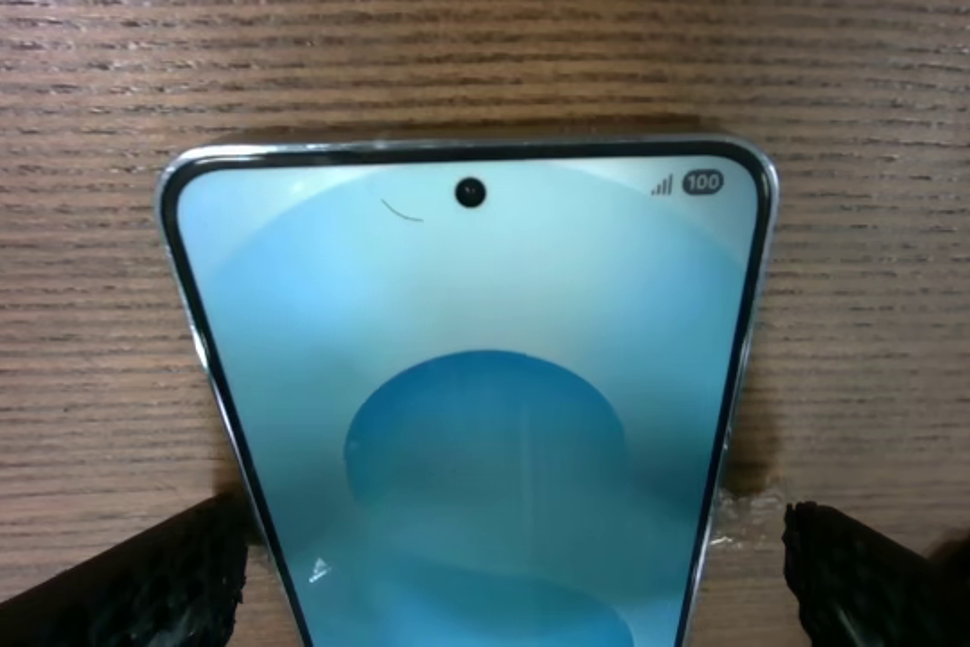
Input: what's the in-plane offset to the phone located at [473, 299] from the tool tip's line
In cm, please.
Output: 0.6 centimetres to the left, 4.3 centimetres up
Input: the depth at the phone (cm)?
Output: approx. 7.3 centimetres
